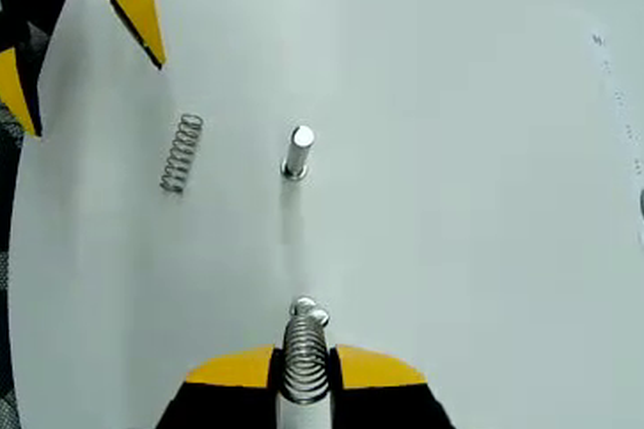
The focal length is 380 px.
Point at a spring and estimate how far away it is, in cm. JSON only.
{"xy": [183, 149], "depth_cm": 24.0}
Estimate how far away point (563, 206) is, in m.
0.264
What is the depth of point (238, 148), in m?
0.246
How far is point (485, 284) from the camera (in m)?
0.237
